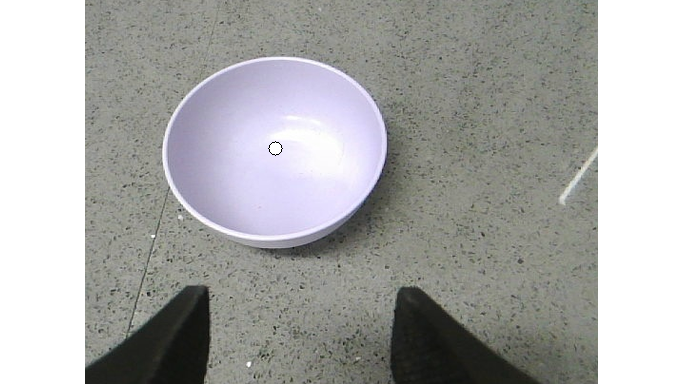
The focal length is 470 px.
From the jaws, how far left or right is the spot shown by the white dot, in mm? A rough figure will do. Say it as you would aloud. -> left by eighteen millimetres
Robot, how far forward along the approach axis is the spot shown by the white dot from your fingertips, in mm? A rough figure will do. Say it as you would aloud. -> two hundred twenty-nine millimetres
